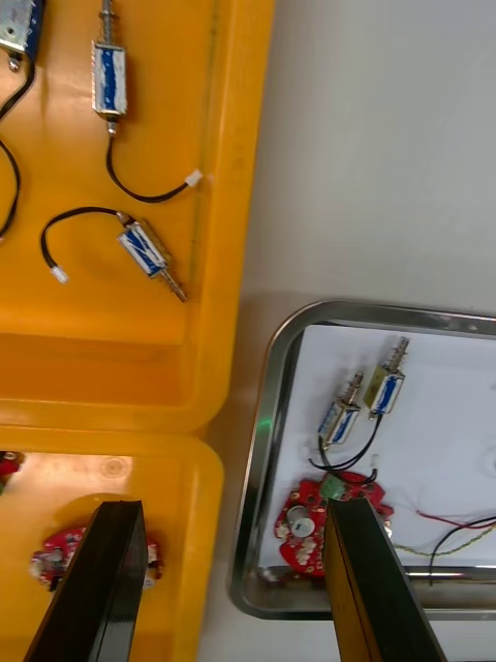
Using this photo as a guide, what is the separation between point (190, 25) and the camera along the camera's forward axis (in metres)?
0.200

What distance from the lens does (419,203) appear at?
244mm

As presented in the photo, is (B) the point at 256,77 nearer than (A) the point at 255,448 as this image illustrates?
Yes

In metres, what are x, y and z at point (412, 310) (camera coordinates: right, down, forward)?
(0.101, -0.006, 0.235)

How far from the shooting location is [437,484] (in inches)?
12.44

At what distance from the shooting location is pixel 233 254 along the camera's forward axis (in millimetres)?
176

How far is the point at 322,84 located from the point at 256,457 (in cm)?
22.3

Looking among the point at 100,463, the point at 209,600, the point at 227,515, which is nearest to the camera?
the point at 100,463

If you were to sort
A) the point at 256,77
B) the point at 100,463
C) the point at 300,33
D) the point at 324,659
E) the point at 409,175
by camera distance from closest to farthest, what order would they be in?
the point at 256,77, the point at 300,33, the point at 409,175, the point at 100,463, the point at 324,659

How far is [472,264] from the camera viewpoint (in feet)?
0.855

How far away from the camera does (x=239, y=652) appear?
1.193 feet

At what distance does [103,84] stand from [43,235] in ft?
0.256

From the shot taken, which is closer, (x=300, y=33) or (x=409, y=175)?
(x=300, y=33)

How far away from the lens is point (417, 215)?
24.6 cm

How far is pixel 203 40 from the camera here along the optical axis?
0.203 m

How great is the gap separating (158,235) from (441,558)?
35.4 cm

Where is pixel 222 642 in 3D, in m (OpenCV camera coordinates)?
(-0.014, 0.286, 0.357)

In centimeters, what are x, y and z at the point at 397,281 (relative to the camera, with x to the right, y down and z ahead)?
(10.2, -2.5, 25.9)

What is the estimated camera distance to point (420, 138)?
0.232 meters

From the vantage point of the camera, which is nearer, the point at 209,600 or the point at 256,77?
the point at 256,77

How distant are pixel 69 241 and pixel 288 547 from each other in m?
0.266

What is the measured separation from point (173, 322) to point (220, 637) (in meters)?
0.298

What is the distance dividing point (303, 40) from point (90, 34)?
10.7cm
